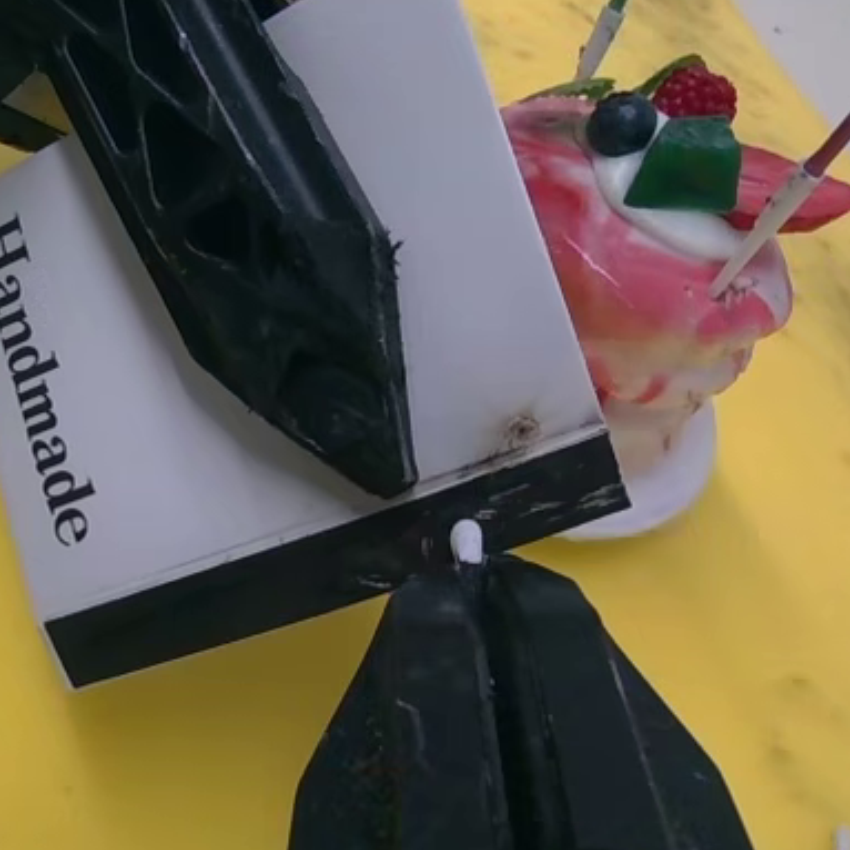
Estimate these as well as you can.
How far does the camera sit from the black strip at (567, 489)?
It's roughly 11.1 centimetres from the lens.
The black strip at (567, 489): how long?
8.6 centimetres or so.
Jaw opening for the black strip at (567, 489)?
roughly 1.1 centimetres
